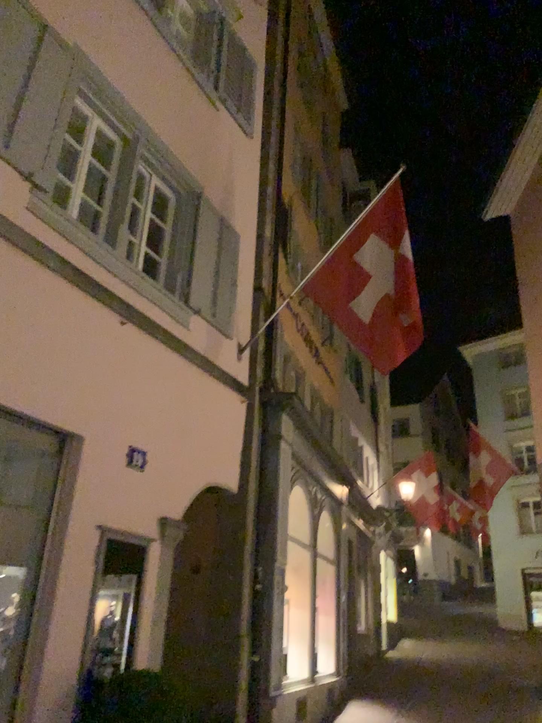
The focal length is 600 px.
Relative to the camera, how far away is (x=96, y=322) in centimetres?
434

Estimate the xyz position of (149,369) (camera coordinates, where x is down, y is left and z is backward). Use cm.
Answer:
(13, 96, -481)

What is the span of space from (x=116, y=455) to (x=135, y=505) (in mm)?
417

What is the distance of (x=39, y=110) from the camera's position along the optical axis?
407cm

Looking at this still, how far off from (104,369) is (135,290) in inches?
29.9

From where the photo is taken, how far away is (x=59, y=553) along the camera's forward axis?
12.3 ft

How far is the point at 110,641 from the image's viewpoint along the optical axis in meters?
3.98

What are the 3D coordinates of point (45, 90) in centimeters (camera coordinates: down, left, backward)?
(-181, 154, -415)

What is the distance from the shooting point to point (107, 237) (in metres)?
4.73

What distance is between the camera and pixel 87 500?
3.99m

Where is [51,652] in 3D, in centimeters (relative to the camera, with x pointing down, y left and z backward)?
(175, 129, -355)

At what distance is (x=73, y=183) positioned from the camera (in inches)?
171

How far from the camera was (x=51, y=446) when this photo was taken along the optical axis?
13.5ft

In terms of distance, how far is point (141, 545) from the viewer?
4.40 m
